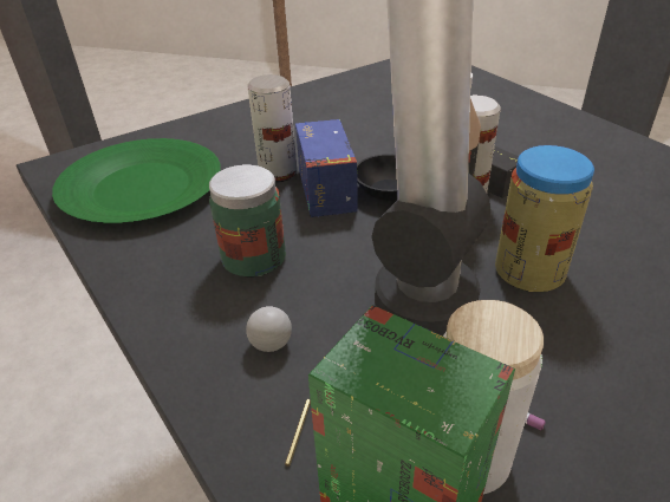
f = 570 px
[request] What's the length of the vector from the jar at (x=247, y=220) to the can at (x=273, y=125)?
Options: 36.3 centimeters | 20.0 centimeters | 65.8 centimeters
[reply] 20.0 centimeters
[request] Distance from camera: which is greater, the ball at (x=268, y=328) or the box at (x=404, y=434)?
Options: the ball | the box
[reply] the ball
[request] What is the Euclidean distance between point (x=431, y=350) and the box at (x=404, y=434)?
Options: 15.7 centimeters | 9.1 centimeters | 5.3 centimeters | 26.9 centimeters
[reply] 5.3 centimeters
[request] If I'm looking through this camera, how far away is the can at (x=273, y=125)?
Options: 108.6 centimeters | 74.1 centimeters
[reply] 74.1 centimeters
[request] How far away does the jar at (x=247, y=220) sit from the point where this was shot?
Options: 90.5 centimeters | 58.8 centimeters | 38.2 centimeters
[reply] 58.8 centimeters
